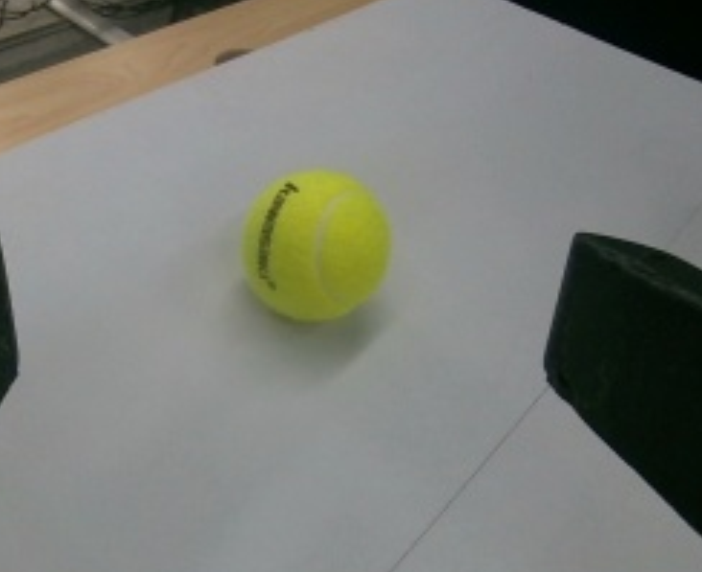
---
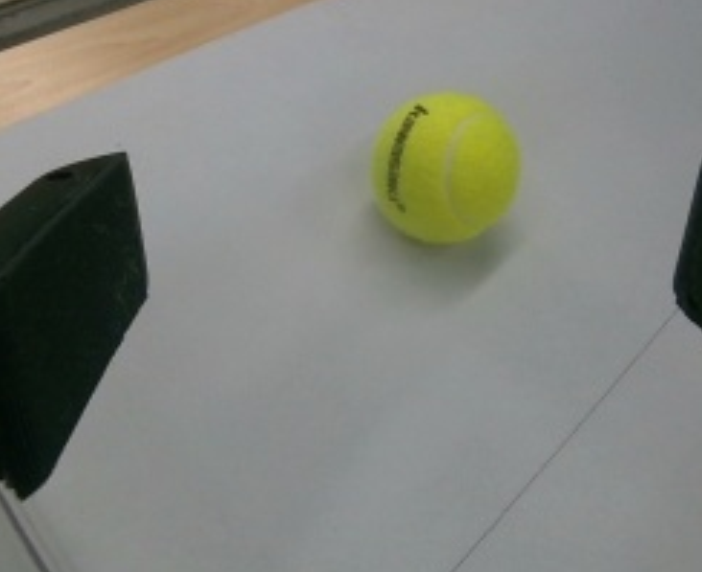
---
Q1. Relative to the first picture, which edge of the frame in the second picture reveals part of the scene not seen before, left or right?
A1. left

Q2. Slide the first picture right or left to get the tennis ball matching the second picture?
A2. right

